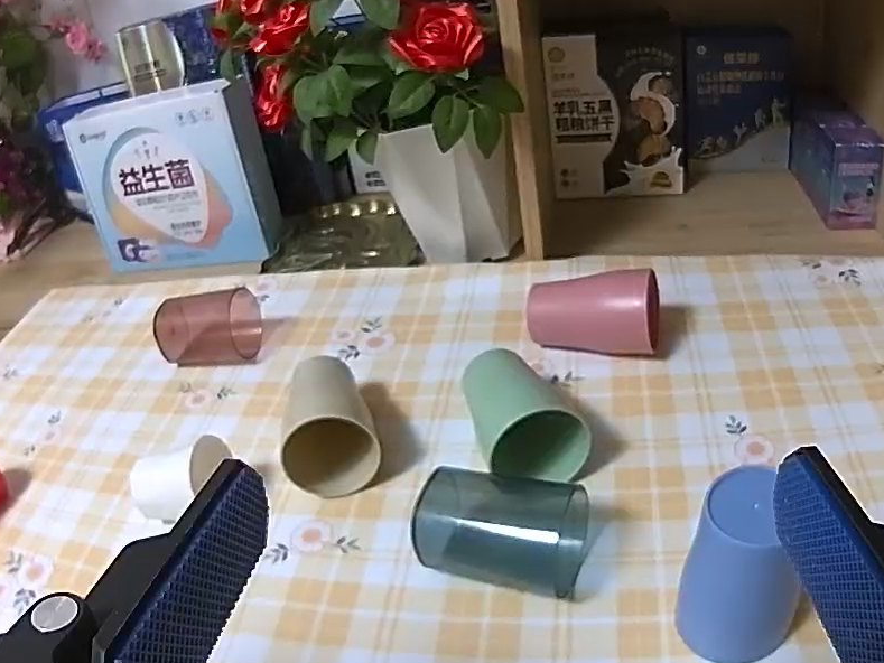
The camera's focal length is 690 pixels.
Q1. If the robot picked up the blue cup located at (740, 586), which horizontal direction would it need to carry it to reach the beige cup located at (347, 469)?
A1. Left.

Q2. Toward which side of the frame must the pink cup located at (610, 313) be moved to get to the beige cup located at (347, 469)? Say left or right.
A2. Left.

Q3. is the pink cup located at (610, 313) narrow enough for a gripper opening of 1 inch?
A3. No.

